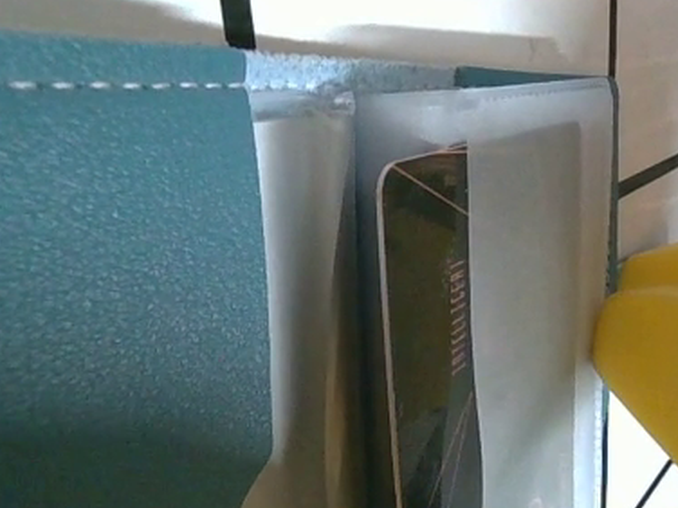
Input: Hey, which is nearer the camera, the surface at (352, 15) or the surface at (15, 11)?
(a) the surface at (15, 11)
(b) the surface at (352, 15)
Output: a
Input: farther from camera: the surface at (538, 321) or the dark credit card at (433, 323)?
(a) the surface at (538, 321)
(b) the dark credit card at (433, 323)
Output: a
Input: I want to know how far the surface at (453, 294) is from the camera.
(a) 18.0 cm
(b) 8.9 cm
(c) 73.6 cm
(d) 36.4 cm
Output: b
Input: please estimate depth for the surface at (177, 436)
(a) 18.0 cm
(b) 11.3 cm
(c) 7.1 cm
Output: c
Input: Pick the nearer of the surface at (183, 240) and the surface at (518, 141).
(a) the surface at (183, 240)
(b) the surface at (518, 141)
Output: a
